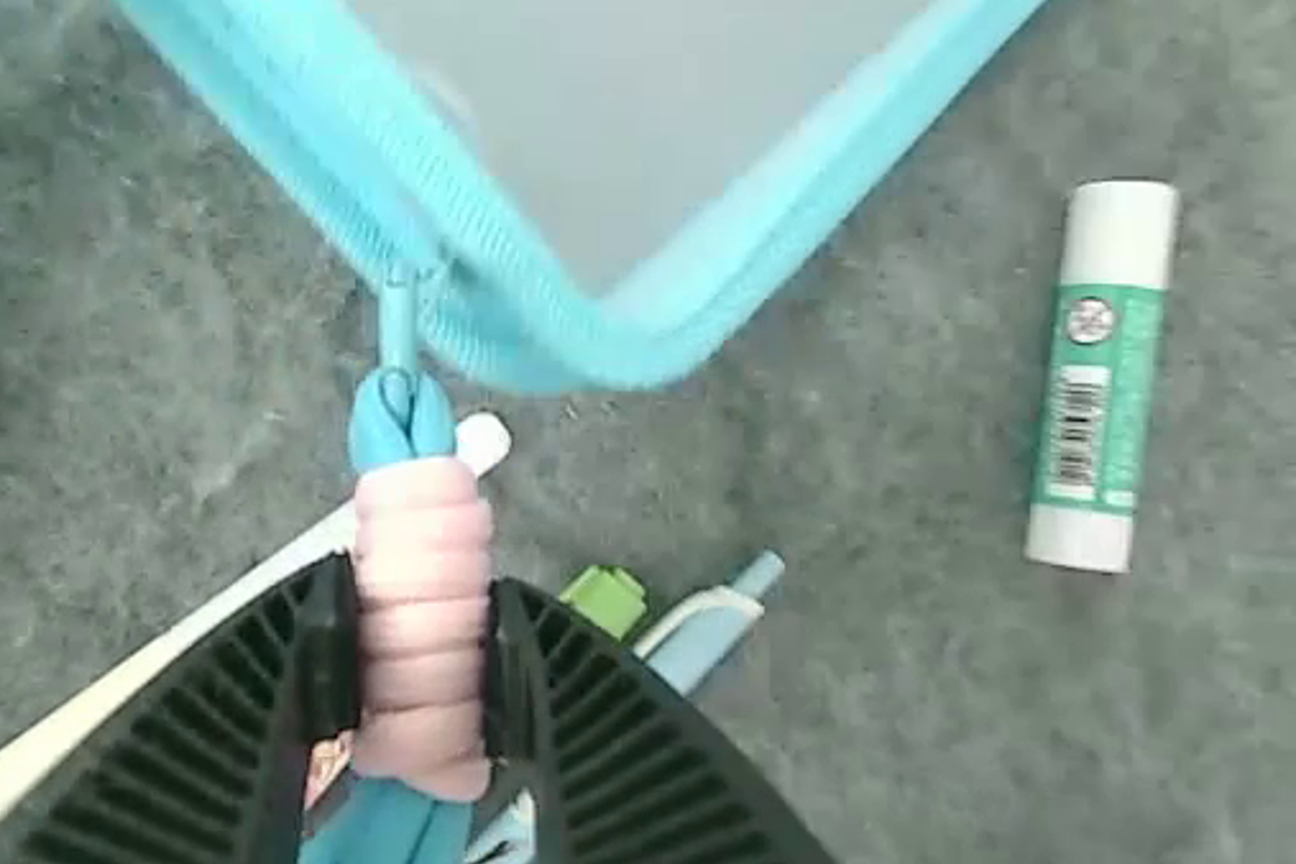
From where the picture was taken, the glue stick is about 24 centimetres away.
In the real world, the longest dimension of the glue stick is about 8 centimetres.
